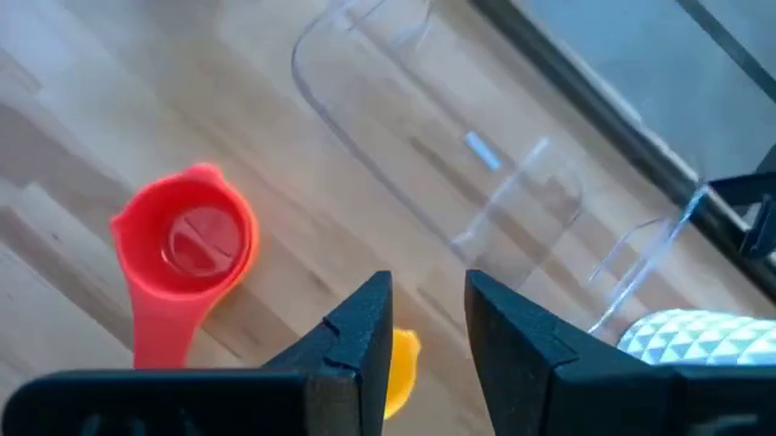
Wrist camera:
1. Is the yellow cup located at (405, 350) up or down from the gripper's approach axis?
down
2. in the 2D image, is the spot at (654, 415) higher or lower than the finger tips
lower
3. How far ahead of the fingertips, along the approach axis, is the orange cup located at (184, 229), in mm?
roughly 168 millimetres
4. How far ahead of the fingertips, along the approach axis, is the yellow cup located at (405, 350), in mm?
roughly 140 millimetres
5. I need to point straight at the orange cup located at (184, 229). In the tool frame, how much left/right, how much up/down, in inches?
left by 6.5 inches and down by 2.0 inches
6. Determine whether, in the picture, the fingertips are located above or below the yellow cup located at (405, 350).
above
